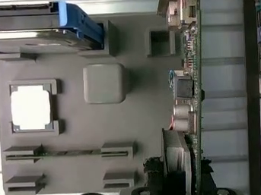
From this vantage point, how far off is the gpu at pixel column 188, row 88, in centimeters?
14.4 cm

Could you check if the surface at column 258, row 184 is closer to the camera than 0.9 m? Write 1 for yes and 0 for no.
1

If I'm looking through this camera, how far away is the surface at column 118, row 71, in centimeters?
21.5 cm

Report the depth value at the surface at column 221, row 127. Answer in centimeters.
35.5 cm

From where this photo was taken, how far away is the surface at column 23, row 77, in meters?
0.367 m

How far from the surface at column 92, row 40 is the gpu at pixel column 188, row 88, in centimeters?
16.2 cm

